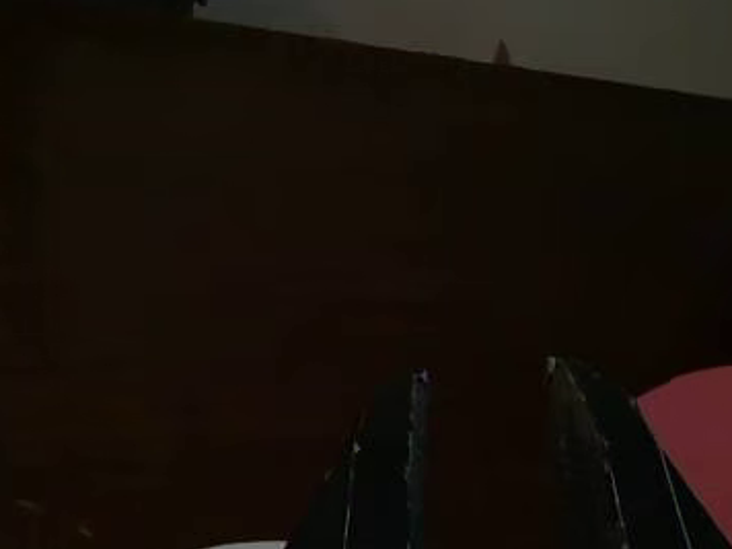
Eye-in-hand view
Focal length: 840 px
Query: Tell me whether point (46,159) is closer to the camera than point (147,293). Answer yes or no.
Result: No.
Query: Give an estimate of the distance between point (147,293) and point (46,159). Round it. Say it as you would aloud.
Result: Ten centimetres.
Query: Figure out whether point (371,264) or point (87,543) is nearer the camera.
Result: Point (87,543).
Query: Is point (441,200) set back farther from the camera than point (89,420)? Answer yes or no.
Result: Yes.
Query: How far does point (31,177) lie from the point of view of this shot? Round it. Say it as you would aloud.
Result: Thirty-seven centimetres.
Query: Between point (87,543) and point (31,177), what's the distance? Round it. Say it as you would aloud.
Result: Nineteen centimetres.
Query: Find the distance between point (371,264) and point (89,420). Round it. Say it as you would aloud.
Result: Fourteen centimetres.
